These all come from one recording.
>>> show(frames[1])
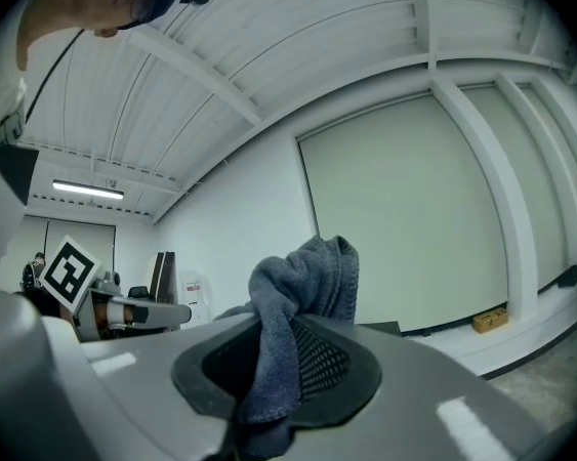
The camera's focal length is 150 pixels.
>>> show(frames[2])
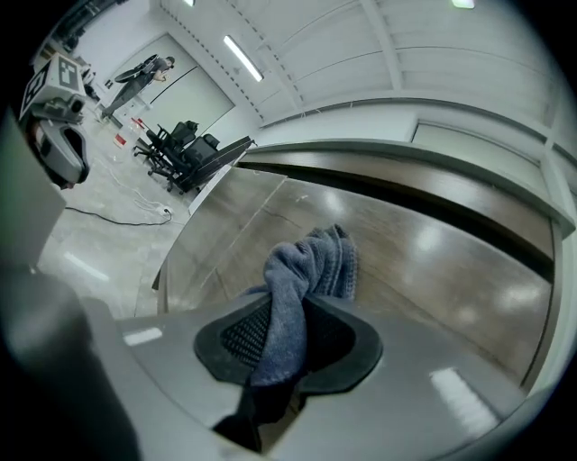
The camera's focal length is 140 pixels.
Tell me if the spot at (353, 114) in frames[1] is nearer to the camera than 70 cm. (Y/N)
N
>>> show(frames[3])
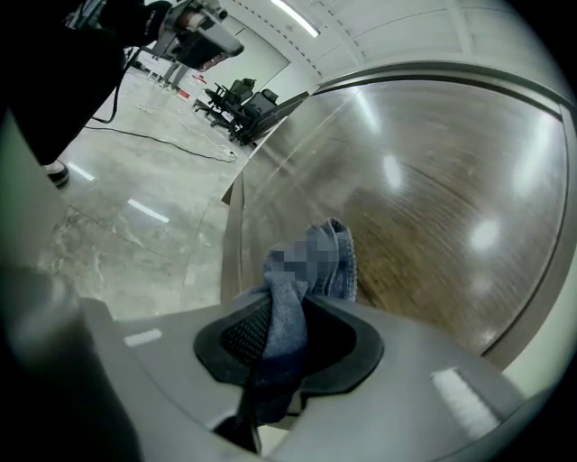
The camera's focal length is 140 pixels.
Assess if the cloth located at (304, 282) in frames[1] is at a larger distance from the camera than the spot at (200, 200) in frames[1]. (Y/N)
N
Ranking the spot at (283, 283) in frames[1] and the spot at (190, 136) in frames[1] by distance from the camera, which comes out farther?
the spot at (190, 136) in frames[1]
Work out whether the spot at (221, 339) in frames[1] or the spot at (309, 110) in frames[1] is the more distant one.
the spot at (309, 110) in frames[1]
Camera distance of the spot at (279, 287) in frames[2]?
9 cm
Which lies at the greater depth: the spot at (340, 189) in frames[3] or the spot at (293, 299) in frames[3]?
the spot at (340, 189) in frames[3]
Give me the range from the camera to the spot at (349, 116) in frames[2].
138 cm
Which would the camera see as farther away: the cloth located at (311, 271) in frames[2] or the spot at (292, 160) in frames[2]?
the spot at (292, 160) in frames[2]
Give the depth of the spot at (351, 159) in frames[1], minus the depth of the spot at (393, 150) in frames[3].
114 cm
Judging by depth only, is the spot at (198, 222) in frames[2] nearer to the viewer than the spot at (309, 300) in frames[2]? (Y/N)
N
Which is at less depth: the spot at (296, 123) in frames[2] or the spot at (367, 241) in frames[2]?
the spot at (367, 241) in frames[2]
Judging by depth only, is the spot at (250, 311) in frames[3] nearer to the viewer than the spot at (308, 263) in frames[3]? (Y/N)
Y
